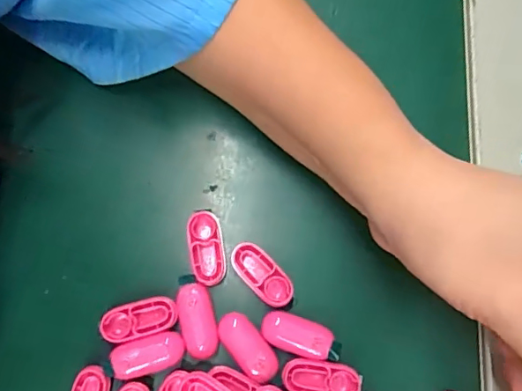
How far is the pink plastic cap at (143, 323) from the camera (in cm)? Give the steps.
Opposite edges: (99, 330), (176, 310)
Physical size ≈ 3.6 cm
Apparent size = √((176 - 99)² + (330 - 310)²) = 80 px
Focal length ≈ 490 px
Distance from the camera = focal length × physical size / apparent size = 490 × 3.6 / 80 = 22.1 cm
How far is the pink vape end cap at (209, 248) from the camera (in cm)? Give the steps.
Opposite edges: (200, 209), (212, 286)
Physical size ≈ 3.6 cm
Apparent size = √((212 - 200)² + (286 - 209)²) = 78 px
Distance from the camera = focal length × physical size / apparent size = 490 × 3.6 / 78 = 22.6 cm
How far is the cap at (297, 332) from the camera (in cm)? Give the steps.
Opposite edges: (261, 323), (331, 347)
Physical size ≈ 3.3 cm
Apparent size = √((331 - 261)² + (347 - 323)²) = 74 px
Distance from the camera = focal length × physical size / apparent size = 490 × 3.3 / 74 = 21.9 cm
